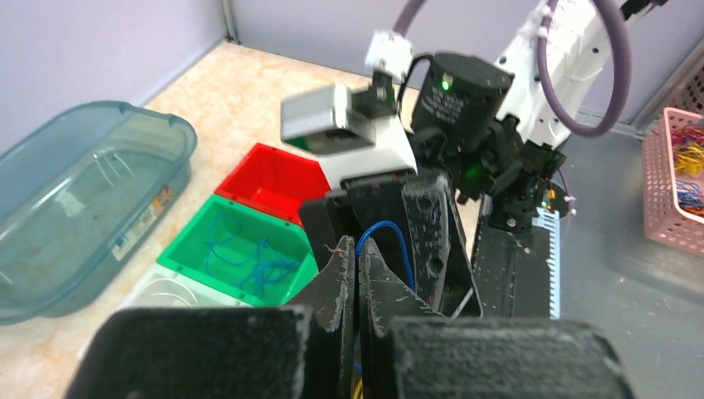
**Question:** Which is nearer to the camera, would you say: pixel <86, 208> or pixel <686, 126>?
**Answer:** pixel <86, 208>

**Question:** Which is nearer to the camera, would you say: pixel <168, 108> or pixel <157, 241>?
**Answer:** pixel <157, 241>

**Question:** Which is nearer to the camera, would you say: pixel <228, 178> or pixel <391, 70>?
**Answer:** pixel <391, 70>

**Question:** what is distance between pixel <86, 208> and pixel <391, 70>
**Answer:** 61.5 cm

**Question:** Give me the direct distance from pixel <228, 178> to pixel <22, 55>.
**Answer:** 36.9 cm

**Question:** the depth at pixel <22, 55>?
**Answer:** 53.9 cm

